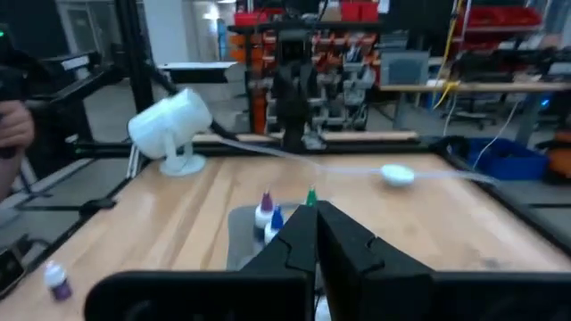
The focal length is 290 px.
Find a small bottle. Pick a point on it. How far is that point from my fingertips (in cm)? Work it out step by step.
Where the fingertips would meet: at (314, 211), depth ≈ 10.9 cm
Small bottle: at (54, 273), depth ≈ 32.8 cm
Ahead = object depth − fingertip depth = 32.8 − 10.9 = 21.9 cm
Right of the fingertips ≈ -27.5 cm
Down from the fingertips ≈ 10.8 cm
Total distance = √(ahead² + right² + down²) = √(21.9² + (-27.5)² + 10.8²) = 36.8 cm
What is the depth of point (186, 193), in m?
0.570
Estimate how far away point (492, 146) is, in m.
2.420
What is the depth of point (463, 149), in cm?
73.1
